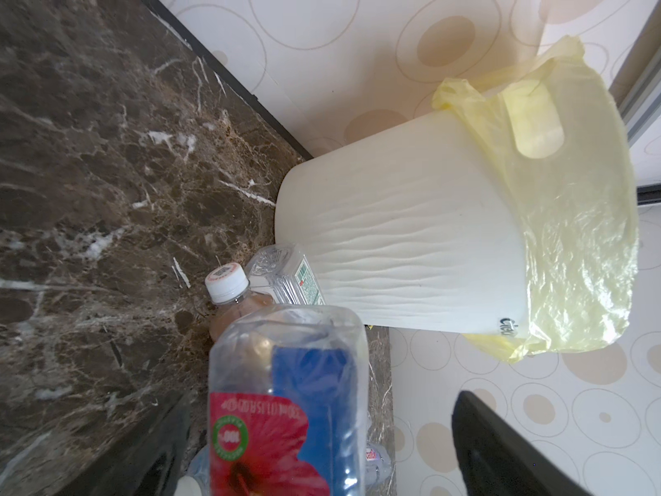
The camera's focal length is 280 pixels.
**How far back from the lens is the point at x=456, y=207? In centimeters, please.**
I'd say 23.6 cm.

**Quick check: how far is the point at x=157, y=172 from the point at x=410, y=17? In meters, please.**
They're about 0.277 m apart.

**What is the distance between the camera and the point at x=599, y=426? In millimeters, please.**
I'd estimate 606 mm.

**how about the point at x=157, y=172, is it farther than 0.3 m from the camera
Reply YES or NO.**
NO

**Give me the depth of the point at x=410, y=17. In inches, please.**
11.1 in from the camera.

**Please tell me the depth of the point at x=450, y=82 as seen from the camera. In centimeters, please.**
Depth: 24.2 cm.

